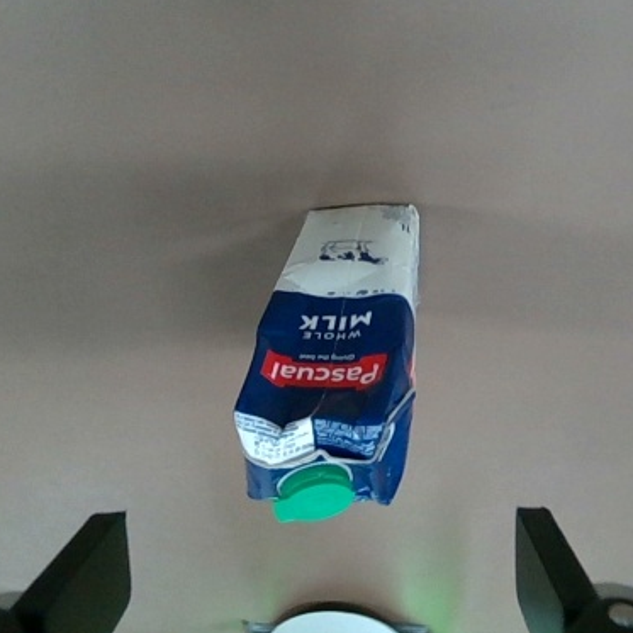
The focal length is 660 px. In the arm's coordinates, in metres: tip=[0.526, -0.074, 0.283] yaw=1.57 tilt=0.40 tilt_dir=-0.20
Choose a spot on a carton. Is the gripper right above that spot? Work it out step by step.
Carton: pixel (336, 380)
Where the gripper would land: (379, 152)
Error right in the picture ≈ -0.010 m
Error up in the picture ≈ -0.046 m
Picture right, in the arm's axes = (cos(yaw), sin(yaw)) = (cos(1.57), sin(1.57)) = (0.001, 1.000)
Picture up, in the arm's axes = (-sin(yaw), cos(yaw)) = (-1.000, 0.001)
Move = error right × picture right + error up × picture up = -0.010 × (0.001, 1.000) + (-0.046) × (-1.000, 0.001) = (0.046, -0.010) m
New position = tip + move = (0.526, -0.074) + (0.046, -0.010) = (0.572, -0.084) m
Length of the move = √(0.046² + (-0.010)²) = 0.047 m
Lined up (within 0.02 m)? 0.047 ≥ 0.02, so no
